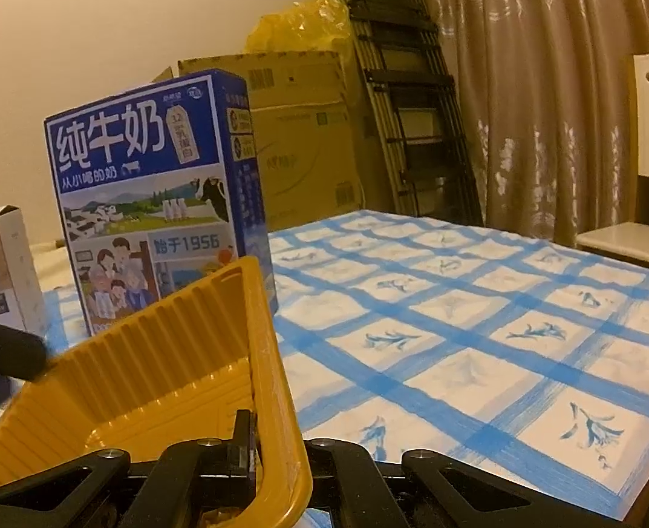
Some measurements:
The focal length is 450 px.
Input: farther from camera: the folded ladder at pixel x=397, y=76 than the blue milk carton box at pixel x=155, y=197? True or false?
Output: true
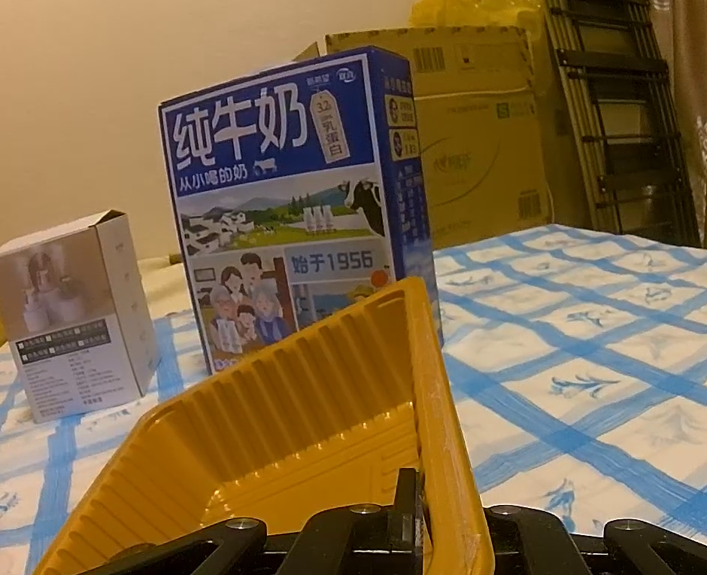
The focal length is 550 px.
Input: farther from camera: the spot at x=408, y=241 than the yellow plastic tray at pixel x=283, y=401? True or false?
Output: true
